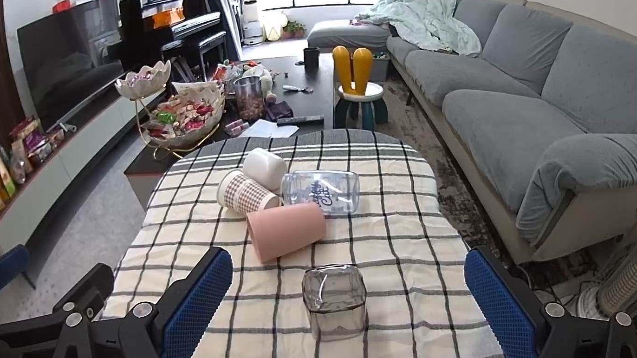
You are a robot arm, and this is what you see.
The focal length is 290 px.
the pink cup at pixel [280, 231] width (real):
6.5 centimetres
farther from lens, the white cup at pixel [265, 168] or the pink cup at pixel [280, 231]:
the white cup
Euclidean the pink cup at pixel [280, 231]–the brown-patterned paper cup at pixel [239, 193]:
11.4 centimetres
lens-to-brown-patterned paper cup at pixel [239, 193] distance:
43.5 centimetres
